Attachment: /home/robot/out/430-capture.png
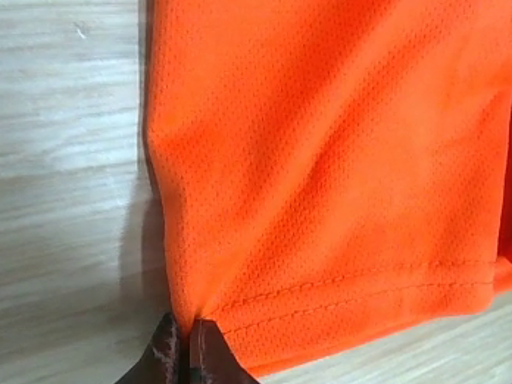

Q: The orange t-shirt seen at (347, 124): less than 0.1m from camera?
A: no
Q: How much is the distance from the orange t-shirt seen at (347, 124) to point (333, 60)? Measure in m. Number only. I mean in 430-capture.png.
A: 0.018
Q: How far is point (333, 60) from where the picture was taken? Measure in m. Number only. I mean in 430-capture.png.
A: 0.154
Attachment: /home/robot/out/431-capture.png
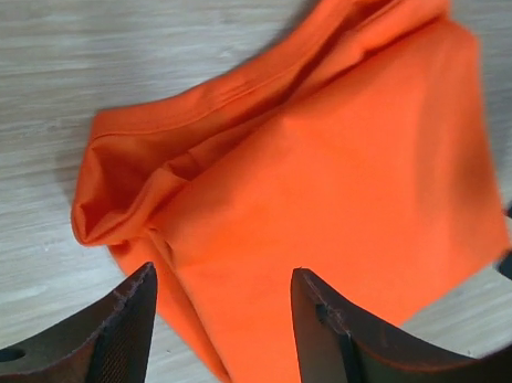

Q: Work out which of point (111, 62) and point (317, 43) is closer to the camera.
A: point (111, 62)
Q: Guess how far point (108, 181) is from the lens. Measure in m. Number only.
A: 0.201
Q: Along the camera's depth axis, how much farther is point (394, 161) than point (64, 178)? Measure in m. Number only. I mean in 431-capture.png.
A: 0.047
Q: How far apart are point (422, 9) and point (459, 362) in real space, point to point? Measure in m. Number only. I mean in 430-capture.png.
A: 0.140
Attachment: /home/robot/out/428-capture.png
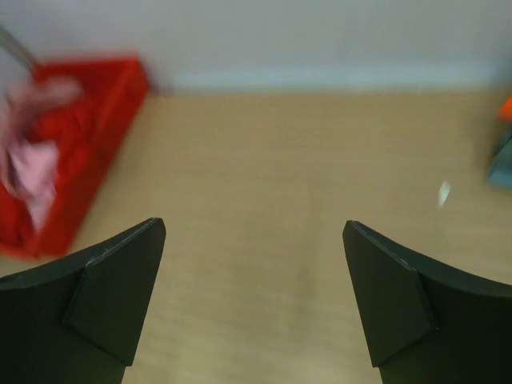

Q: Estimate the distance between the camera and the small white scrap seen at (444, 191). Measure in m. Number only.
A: 0.418
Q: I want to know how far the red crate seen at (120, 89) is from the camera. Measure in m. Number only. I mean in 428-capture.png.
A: 0.590
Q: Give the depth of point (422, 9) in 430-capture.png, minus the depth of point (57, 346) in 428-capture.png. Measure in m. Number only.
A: 0.091
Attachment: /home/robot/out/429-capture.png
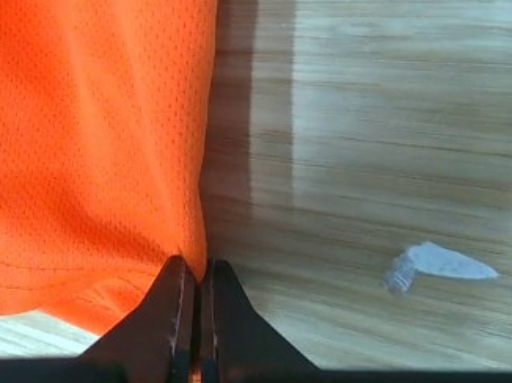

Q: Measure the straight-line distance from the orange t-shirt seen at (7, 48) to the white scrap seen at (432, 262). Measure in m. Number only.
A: 0.113
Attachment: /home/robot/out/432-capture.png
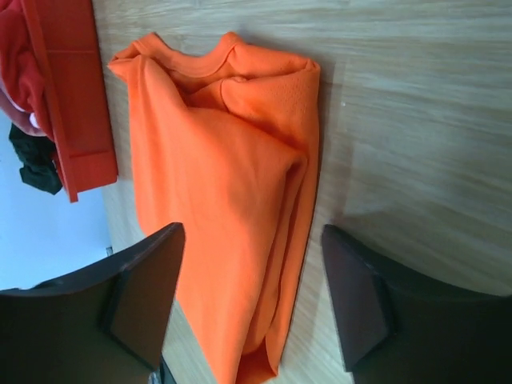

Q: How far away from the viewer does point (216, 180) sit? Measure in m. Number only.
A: 0.165
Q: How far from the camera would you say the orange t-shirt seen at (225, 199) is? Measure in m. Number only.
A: 0.163
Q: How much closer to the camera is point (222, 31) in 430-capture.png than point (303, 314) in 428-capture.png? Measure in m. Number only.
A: 0.260
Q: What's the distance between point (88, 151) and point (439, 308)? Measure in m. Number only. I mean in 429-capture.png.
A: 0.088
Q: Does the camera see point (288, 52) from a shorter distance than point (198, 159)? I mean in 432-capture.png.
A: yes
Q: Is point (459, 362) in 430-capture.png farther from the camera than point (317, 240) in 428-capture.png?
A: no
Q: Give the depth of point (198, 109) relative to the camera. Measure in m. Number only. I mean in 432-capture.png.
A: 0.178
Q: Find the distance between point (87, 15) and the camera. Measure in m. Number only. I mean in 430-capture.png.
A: 0.121
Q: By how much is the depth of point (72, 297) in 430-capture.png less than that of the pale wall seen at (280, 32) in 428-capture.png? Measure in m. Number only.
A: 0.398
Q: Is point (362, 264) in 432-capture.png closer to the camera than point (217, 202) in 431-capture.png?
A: yes
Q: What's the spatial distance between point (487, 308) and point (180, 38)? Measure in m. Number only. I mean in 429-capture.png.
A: 0.081
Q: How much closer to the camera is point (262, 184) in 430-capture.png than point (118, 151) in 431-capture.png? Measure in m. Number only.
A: 0.054
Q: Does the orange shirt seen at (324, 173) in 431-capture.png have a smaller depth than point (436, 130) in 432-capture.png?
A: no
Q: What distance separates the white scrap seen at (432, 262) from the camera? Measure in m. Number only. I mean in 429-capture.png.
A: 0.126
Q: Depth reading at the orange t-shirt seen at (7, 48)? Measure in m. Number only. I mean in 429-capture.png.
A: 0.151
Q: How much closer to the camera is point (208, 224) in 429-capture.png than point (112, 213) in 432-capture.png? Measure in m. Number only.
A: 0.503
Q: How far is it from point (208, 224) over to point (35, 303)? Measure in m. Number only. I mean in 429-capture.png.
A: 0.058
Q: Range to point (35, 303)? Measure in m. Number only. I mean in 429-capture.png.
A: 0.167
